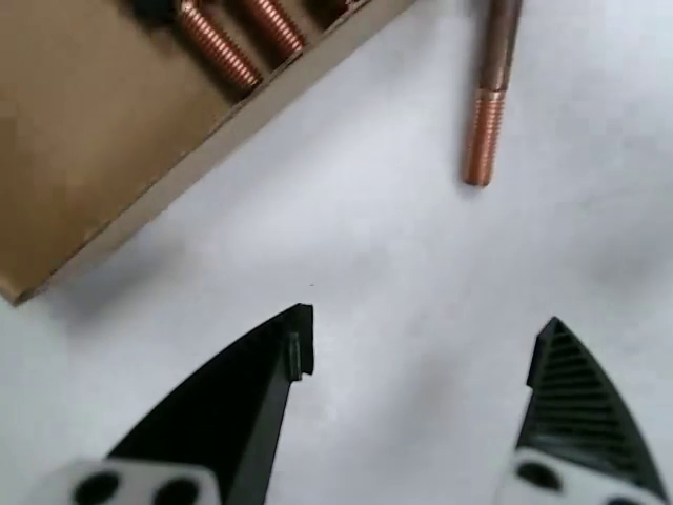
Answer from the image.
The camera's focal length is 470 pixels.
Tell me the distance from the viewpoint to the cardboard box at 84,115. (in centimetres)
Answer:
15.9
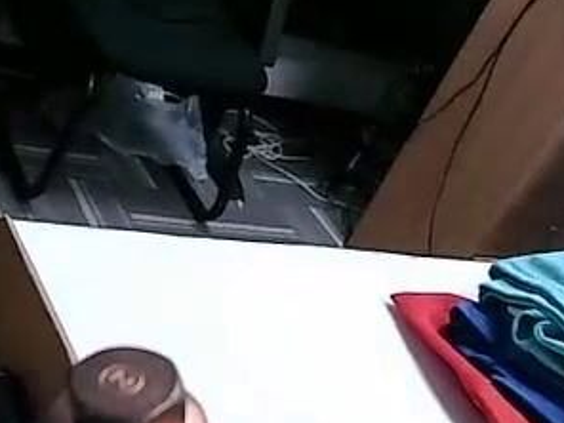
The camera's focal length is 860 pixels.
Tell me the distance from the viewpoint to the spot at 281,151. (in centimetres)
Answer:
261.1
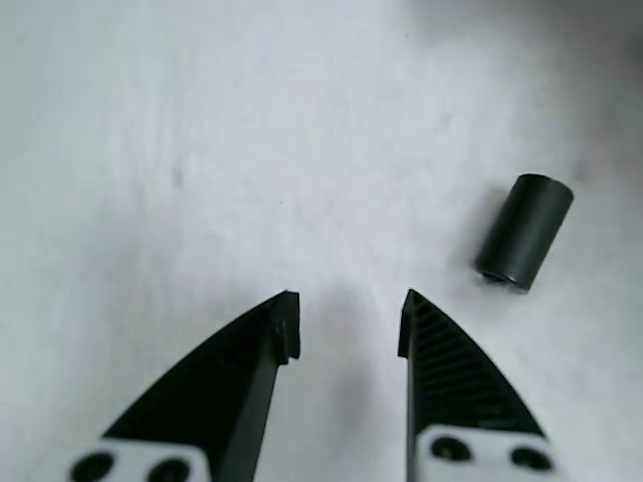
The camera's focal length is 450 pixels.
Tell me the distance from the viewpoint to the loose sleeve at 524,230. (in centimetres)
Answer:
13.4
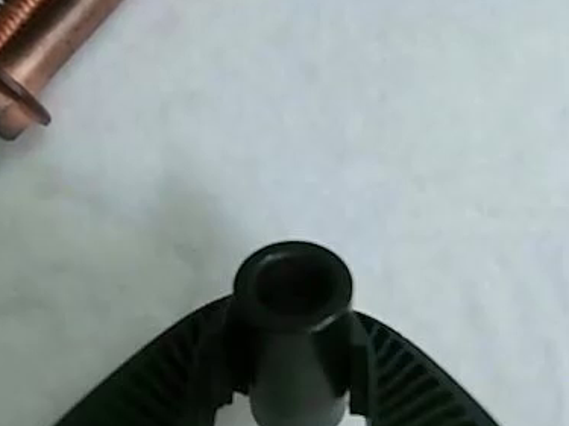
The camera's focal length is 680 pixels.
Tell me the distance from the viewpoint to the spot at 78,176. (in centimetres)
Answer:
14.7
